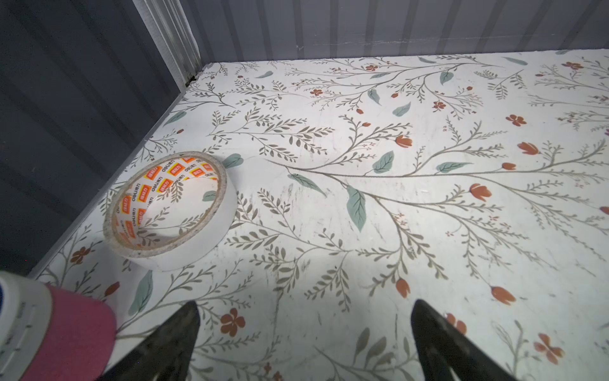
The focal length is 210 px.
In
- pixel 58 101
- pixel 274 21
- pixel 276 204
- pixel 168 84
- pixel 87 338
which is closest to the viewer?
pixel 87 338

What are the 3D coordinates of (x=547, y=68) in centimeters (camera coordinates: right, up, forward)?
(29.7, 14.0, 26.1)

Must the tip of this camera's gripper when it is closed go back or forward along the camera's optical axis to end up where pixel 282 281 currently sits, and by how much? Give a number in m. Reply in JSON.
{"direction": "forward", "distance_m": 0.048}

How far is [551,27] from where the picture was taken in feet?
0.993

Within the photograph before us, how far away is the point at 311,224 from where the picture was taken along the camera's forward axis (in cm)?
16.5

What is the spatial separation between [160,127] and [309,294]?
0.829ft

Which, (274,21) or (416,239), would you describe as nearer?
(416,239)

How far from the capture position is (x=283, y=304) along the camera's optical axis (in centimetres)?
13.4

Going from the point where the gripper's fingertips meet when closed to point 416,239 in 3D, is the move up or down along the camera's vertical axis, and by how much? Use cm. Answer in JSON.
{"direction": "up", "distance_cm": 1.9}

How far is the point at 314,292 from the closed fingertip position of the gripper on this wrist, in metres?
0.044

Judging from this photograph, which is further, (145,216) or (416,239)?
(145,216)

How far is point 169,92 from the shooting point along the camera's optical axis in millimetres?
379

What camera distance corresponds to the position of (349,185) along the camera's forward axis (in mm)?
184

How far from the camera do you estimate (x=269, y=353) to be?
12.0cm

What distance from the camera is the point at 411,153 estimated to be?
199 millimetres

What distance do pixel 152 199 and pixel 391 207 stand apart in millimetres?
206

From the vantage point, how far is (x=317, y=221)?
166mm

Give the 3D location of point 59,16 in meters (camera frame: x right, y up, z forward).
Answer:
(-0.263, 0.174, 0.228)

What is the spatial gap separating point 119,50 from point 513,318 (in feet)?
1.566

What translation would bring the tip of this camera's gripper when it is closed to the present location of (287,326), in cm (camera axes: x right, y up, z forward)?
(-1.0, -2.4, 3.3)

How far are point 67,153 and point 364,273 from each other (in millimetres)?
333

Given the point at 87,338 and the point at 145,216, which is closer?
the point at 87,338

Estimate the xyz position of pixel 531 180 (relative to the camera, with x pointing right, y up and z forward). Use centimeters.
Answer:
(18.2, 0.8, 17.1)

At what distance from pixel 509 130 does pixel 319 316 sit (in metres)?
0.239

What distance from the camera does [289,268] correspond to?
0.483 ft

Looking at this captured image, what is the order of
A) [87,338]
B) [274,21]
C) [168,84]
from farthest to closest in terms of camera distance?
1. [168,84]
2. [274,21]
3. [87,338]

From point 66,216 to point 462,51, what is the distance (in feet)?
1.897
